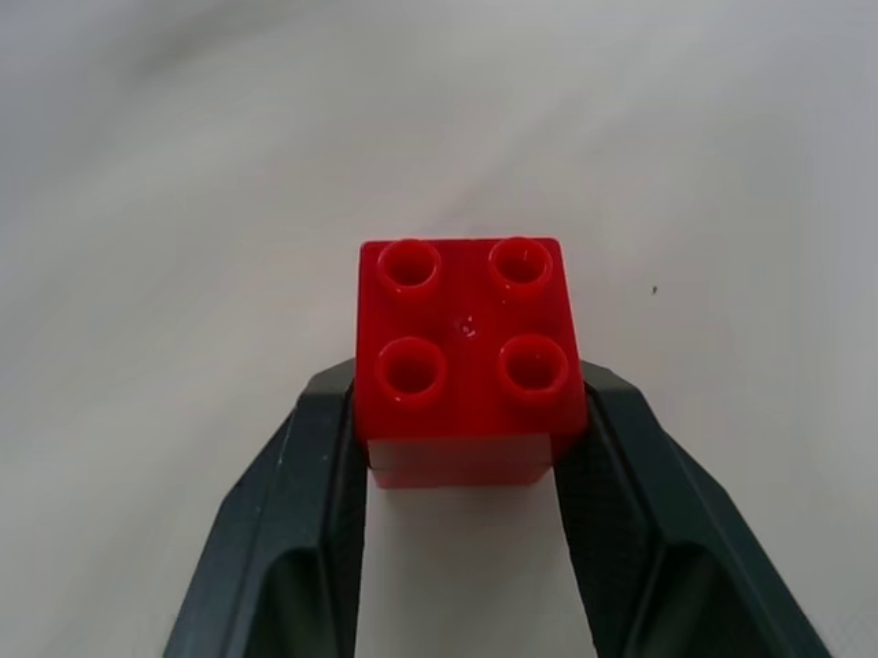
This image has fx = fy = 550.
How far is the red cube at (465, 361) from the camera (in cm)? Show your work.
True span ≈ 3.0 cm
Edge pixels: (358, 363), (578, 360)
Span in pixels = √((578 − 358)² + (363 − 360)²) = 220 px
Distance from the camera = focal length × true span / span in pixels = 550 × 3.0 / 220 = 7.5 cm
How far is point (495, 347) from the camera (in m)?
0.075
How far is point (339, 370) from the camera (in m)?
0.084
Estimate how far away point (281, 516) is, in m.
0.059
